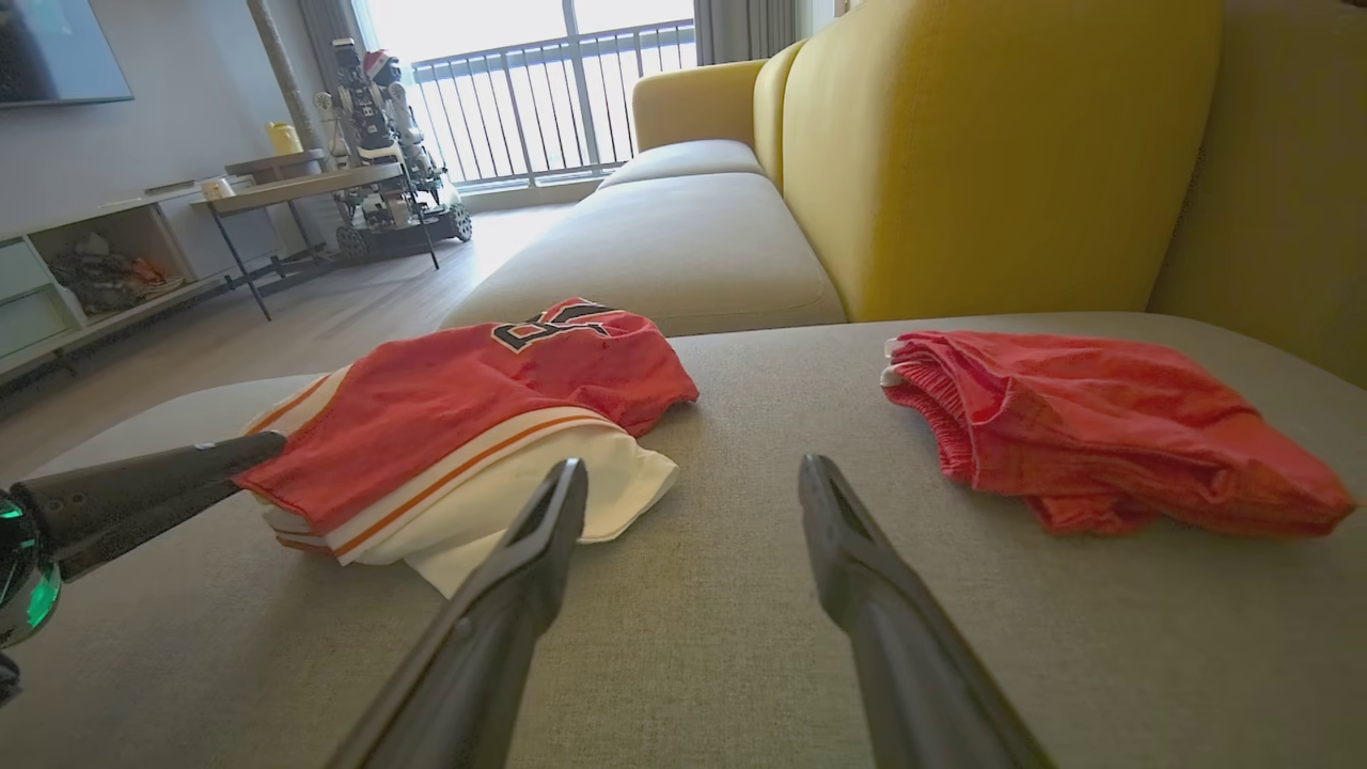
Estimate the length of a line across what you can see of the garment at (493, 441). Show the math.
Real size ≈ 22.8 cm
Edge pixels: (261, 497), (696, 393)
Size in the image = √((696 − 261)² + (497 − 393)²) = 447 px
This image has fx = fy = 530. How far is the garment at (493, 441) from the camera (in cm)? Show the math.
Distance from the camera = focal length × real size / size in the image = 530 × 22.8 / 447 = 27.0 cm
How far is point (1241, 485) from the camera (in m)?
0.190
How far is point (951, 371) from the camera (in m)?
0.254
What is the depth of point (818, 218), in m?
0.888
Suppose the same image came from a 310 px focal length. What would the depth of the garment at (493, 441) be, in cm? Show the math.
Distance from the camera = focal length × real size / size in the image = 310 × 22.8 / 447 = 15.8 cm
